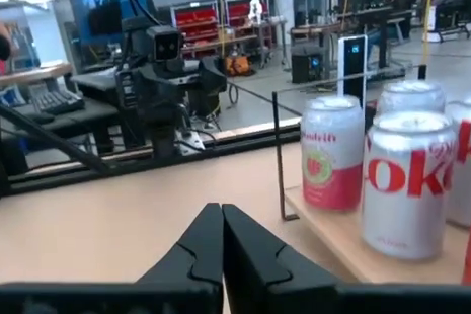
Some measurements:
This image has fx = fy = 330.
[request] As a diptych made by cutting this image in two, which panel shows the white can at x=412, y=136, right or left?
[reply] Right
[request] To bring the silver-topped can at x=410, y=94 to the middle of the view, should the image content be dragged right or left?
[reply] Left
